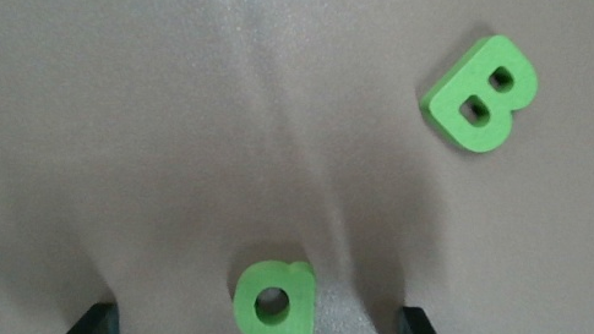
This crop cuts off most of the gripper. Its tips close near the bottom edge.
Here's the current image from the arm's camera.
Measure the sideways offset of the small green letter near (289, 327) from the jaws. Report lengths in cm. 1.0 right
